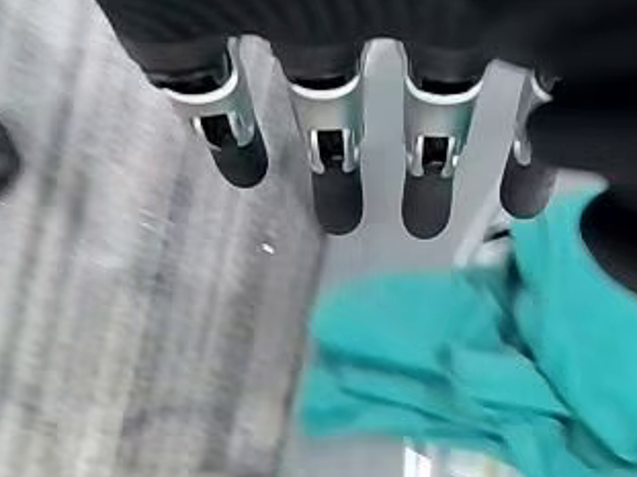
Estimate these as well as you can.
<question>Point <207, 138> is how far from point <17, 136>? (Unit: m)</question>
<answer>about 0.351 m</answer>
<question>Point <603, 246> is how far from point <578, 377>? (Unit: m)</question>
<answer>about 0.252 m</answer>
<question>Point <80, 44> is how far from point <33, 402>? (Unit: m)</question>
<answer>about 0.243 m</answer>
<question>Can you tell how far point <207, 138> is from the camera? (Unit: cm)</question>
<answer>about 14.8 cm</answer>
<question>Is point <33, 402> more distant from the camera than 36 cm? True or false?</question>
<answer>true</answer>
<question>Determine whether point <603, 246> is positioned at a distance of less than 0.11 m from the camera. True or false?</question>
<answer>true</answer>
